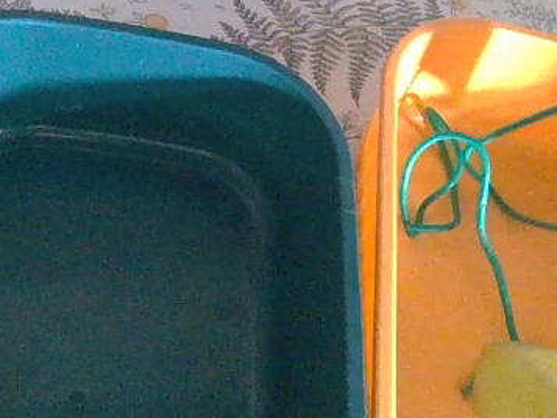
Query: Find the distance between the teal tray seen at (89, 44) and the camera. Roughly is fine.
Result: 0.22 m
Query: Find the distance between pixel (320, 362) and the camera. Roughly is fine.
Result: 0.21 m
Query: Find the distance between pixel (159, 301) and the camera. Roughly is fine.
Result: 0.24 m
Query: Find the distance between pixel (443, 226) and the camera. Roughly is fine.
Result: 0.29 m
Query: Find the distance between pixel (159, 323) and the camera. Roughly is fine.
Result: 0.24 m
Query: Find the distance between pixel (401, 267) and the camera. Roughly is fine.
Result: 0.27 m
